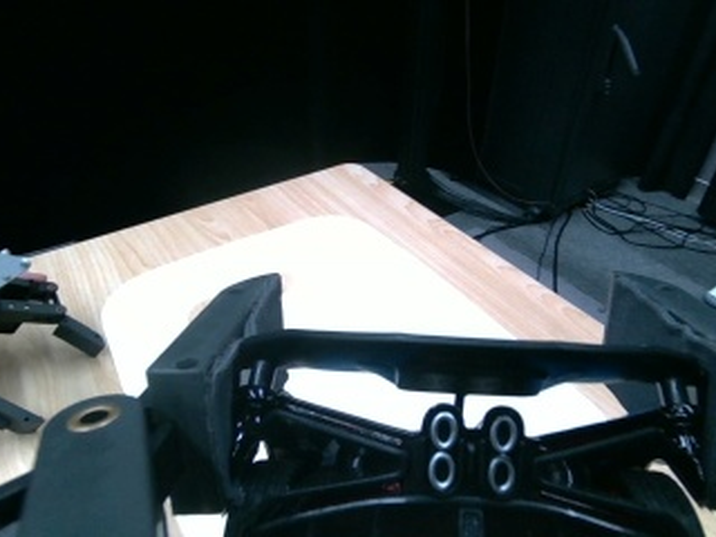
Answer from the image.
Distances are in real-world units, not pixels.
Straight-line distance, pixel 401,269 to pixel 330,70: one hundred twenty-nine centimetres.
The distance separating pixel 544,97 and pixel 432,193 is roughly fifty-four centimetres.
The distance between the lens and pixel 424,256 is fifty-seven centimetres.
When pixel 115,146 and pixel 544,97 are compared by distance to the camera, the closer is pixel 115,146.
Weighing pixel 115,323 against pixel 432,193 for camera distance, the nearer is pixel 115,323.
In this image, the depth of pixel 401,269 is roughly thirty-three centimetres.
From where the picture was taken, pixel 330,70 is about one hundred forty-seven centimetres away.
